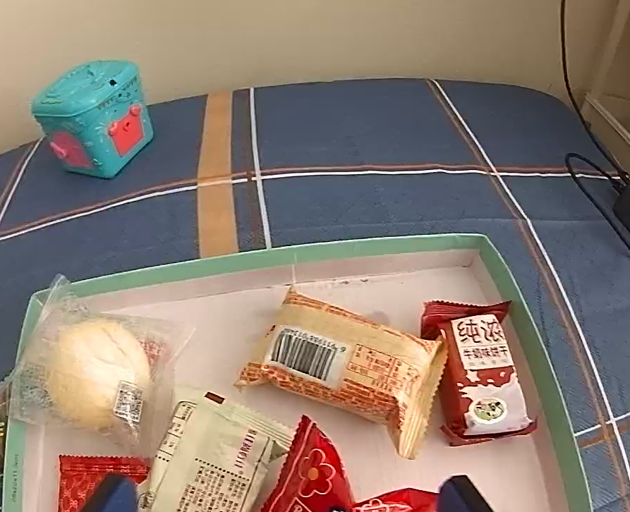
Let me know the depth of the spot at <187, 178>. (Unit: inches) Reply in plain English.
Measured from the camera, the spot at <187, 178> is 13.1in away.

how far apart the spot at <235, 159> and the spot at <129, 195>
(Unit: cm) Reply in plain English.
The distance separating the spot at <235, 159> and the spot at <129, 195> is roughly 9.0cm.

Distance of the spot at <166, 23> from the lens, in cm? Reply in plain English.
The camera is separated from the spot at <166, 23> by 39.4cm.

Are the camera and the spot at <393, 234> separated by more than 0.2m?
Yes.

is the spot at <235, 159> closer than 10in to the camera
No.

